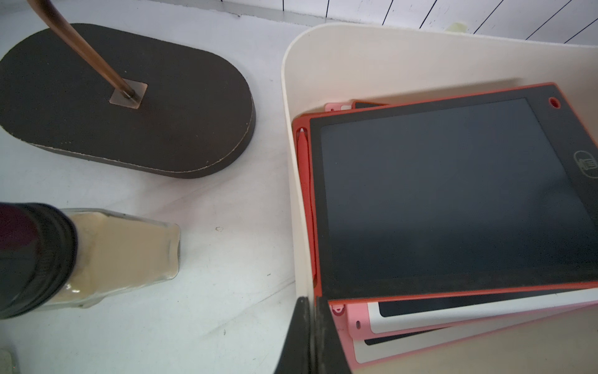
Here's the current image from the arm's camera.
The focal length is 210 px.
* **the tablet at x=449, y=191 in-plane TCP correction:** right by 9.6 cm and up by 2.2 cm
* **forward reach from fingertips to the tablet at x=449, y=191:** 6.2 cm
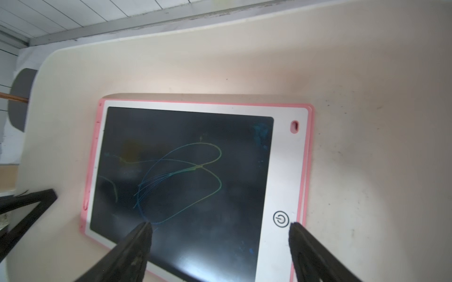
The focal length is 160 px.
* **forward reach from fingertips to the tablet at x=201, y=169:** 7.3 cm
